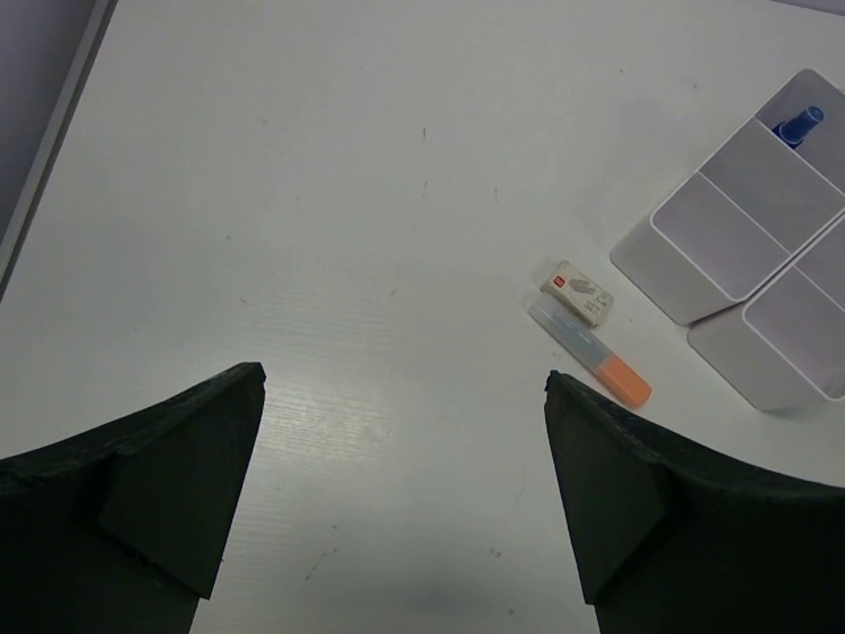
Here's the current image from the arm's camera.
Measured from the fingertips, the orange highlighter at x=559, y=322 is 29.6 centimetres away.
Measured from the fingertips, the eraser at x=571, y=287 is 31.0 centimetres away.
